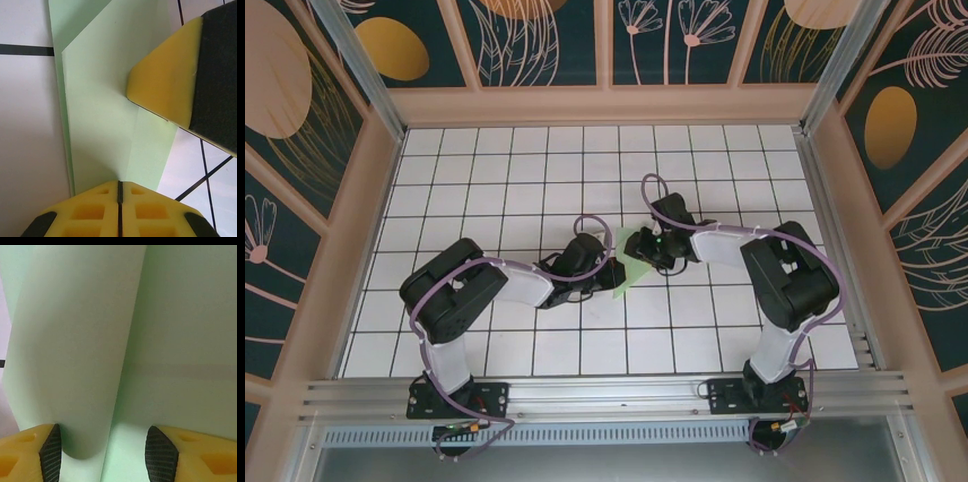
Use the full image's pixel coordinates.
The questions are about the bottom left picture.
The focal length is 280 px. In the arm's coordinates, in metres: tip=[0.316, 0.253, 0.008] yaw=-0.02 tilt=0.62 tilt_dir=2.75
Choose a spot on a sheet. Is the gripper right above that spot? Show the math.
Sheet: pixel (75, 339)
Spot straight below the gripper: (117, 428)
Error right in the picture ~ -0.015 m
Error up in the picture ~ 0.031 m
Picture right, in the arm's axes = (cos(yaw), sin(yaw)) = (cos(-0.02), sin(-0.02)) = (1.000, -0.020)
Picture up, in the arm's axes = (-sin(yaw), cos(yaw)) = (0.020, 1.000)
Move = error right * picture right + error up * picture up = -0.015 * (1.000, -0.020) + 0.031 * (0.020, 1.000) = (-0.014, 0.031) m
Goal = tip + move = (0.316, 0.253) + (-0.014, 0.031) = (0.302, 0.284) m
Length of the move = sqrt((-0.014)**2 + 0.031**2) = 0.034 m
Lined up (within 0.02 m)? 0.034 >= 0.02, so no
